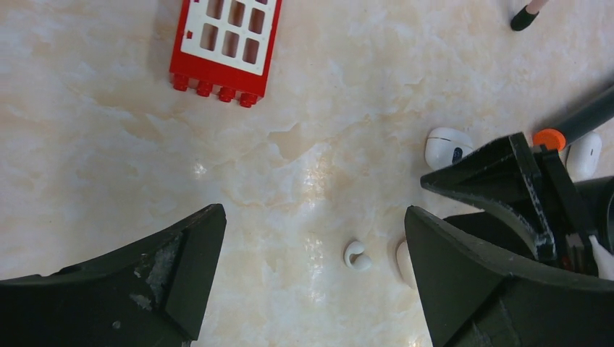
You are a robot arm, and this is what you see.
(1) Which of these is closer to the viewer: the red-and-white grid brick at (225, 47) or the curled white bud at (356, 256)?
A) the curled white bud
B) the red-and-white grid brick
Solution: B)
(2) In this picture, how far from the camera is pixel (296, 213)?
A) 272 mm
B) 464 mm
Solution: A)
(3) Estimate the distance from the camera to pixel (272, 97).
A) 110 mm
B) 72 mm
C) 169 mm
D) 259 mm
Solution: D)
